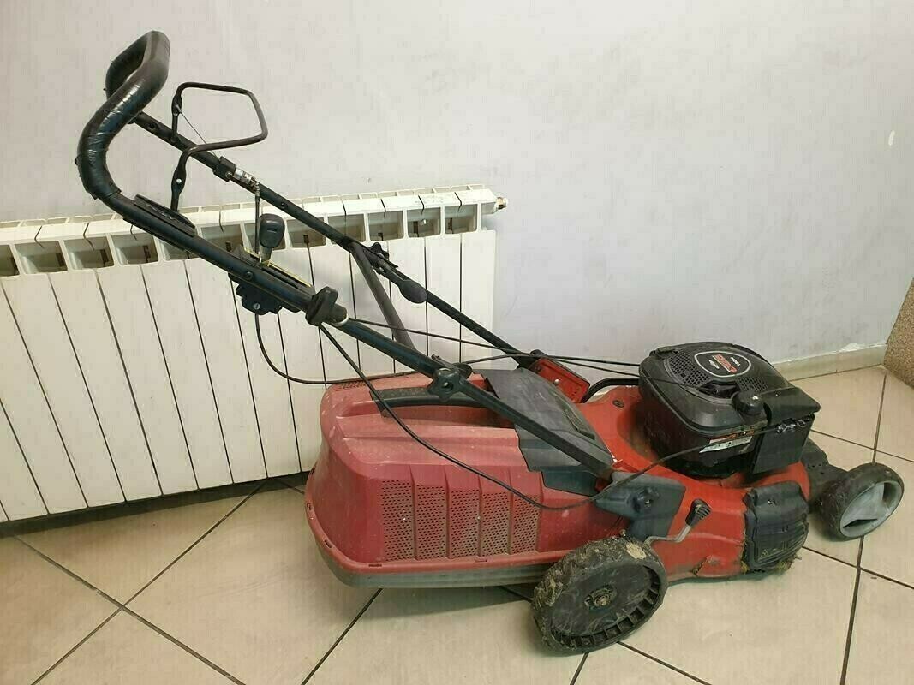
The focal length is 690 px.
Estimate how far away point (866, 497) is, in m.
1.54
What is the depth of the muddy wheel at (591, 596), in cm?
132.4
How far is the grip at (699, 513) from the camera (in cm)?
132.1
